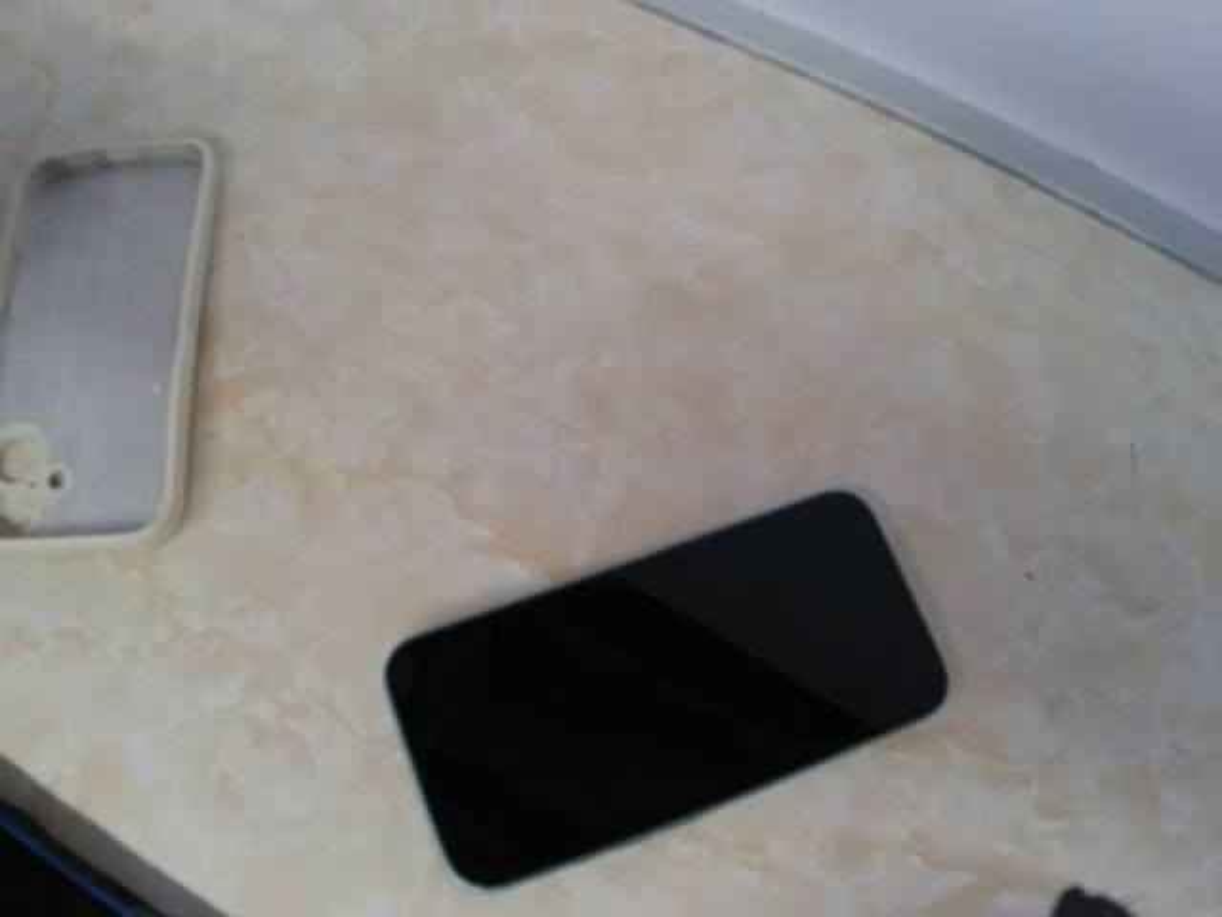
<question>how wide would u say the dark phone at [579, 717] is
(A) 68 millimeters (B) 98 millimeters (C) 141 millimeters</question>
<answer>(A) 68 millimeters</answer>
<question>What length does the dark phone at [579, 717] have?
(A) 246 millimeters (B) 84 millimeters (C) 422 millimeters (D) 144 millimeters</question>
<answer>(D) 144 millimeters</answer>
